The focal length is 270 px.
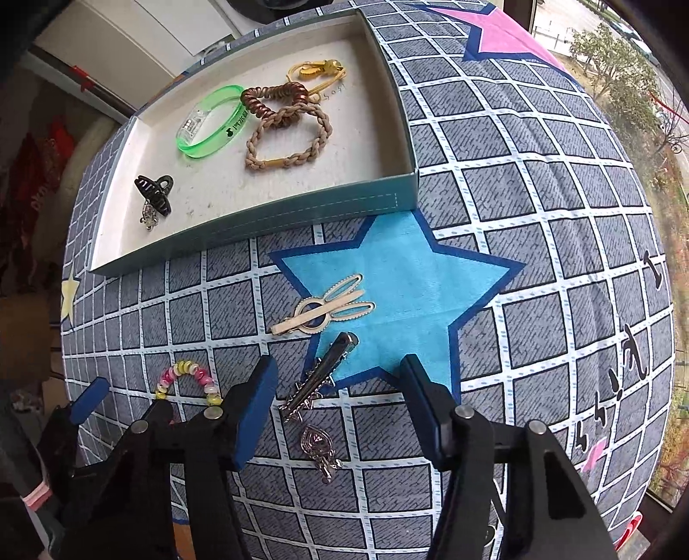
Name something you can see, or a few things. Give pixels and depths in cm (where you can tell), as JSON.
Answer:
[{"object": "gold clip", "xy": [327, 308], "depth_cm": 13.8}, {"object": "tray", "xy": [301, 211], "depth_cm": 12.8}, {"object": "braided band", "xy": [288, 138]}, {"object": "blue star", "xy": [409, 280], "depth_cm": 13.0}, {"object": "brown coil tie", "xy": [275, 93]}, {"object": "green bangle", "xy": [211, 125]}]

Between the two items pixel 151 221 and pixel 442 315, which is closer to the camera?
pixel 442 315

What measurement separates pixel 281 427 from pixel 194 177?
0.646 ft

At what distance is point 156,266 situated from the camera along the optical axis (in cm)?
18.5

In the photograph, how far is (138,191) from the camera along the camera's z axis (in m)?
0.21

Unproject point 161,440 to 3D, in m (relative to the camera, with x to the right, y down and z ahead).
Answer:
(-0.057, 0.048, 0.062)

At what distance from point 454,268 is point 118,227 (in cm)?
31.2

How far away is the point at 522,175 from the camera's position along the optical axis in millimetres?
116

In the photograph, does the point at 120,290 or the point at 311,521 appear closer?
the point at 311,521

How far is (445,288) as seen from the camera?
0.12m

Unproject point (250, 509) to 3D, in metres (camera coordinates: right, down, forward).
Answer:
(-0.063, 0.157, 0.137)

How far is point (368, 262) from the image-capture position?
137mm

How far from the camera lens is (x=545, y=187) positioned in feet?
0.37

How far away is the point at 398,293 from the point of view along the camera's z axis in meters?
0.13

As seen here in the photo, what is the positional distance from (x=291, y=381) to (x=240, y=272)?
74mm

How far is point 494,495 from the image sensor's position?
0.04 meters

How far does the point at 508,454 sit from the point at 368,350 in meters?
0.09

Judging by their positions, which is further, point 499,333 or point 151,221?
point 151,221
